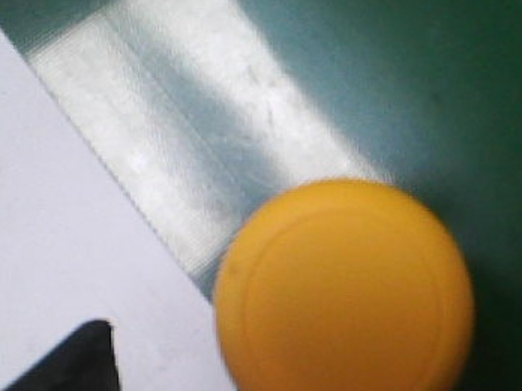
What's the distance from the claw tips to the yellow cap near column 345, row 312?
1.7 cm away.
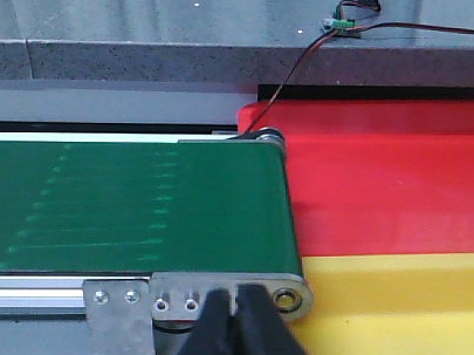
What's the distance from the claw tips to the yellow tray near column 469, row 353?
26.4 cm away.
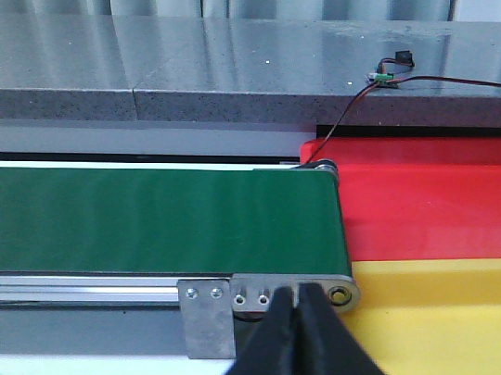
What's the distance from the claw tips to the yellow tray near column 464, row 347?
24.9 cm away.
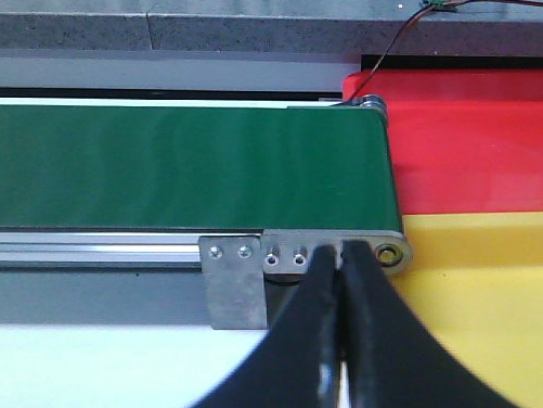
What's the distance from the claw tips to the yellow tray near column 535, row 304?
25.5 cm away.
